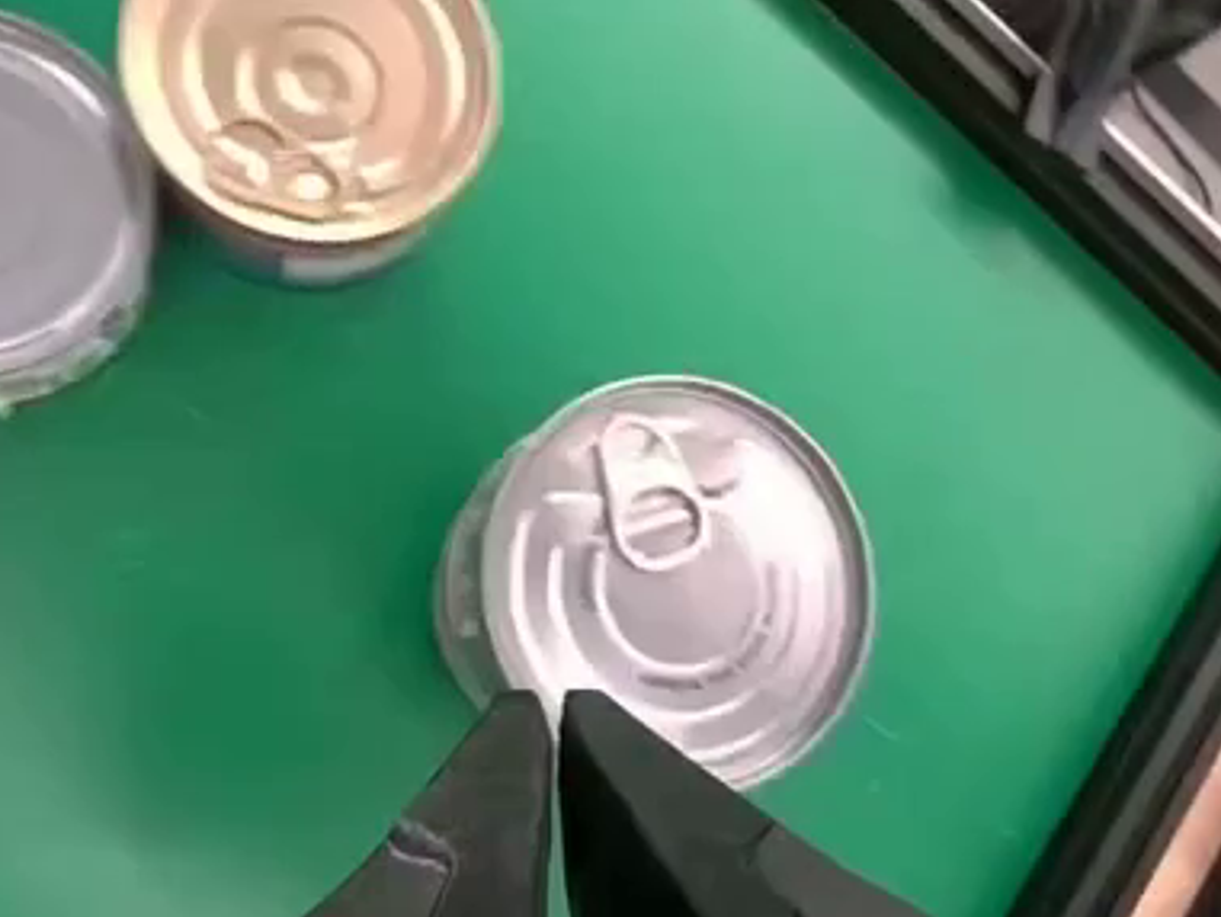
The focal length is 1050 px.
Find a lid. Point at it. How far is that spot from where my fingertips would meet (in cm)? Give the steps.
Where the fingertips would meet: pixel (573, 744), depth ~ 10.9 cm
Lid: pixel (309, 97), depth ~ 24.3 cm
Forward = object depth - fingertip depth = 24.3 - 10.9 = 13.4 cm
Right of the fingertips ~ -4.9 cm
Down from the fingertips ~ -12.8 cm
Total distance = sqrt(forward**2 + right**2 + down**2) = sqrt(13.4**2 + (-4.9)**2 + (-12.8)**2) = 19.2 cm
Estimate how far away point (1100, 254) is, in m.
0.330
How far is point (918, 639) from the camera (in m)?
0.307
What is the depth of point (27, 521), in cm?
25.9
